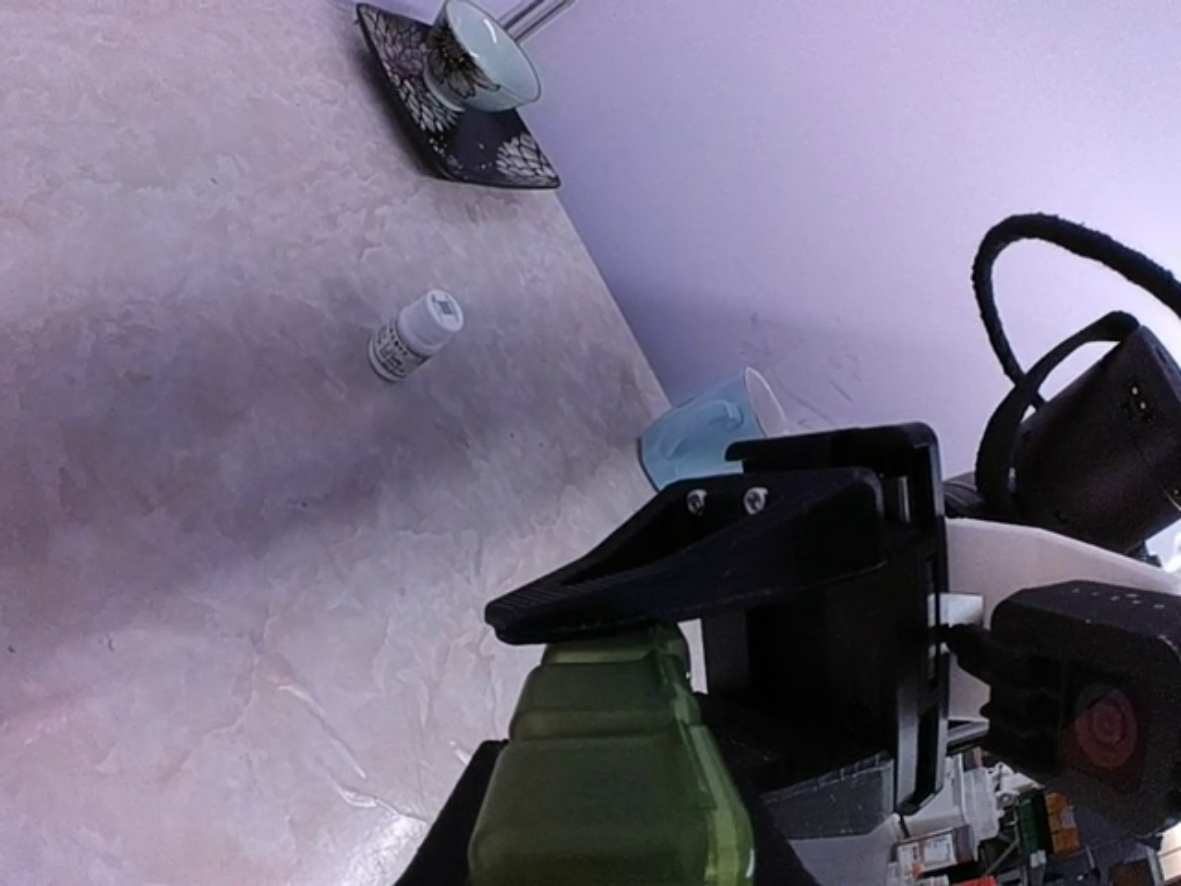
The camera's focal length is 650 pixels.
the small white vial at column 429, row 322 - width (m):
0.03
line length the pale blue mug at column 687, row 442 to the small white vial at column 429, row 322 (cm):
26
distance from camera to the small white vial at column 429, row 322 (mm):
316
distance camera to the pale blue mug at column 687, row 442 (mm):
511
